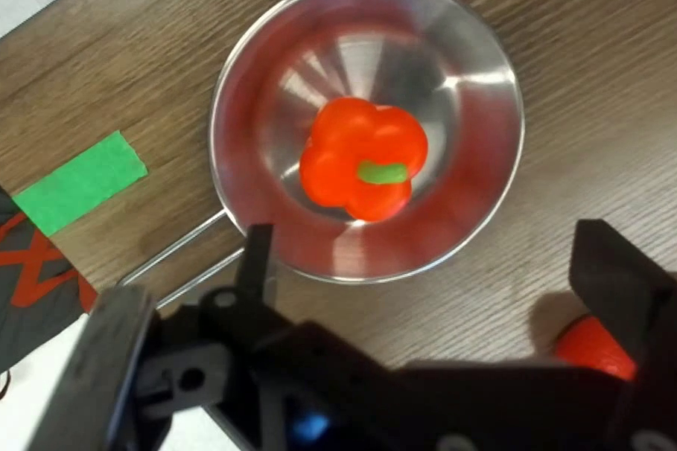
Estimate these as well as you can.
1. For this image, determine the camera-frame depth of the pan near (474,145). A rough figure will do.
about 26 cm
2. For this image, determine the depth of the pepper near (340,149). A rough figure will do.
about 23 cm
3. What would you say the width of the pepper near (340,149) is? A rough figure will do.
about 5 cm
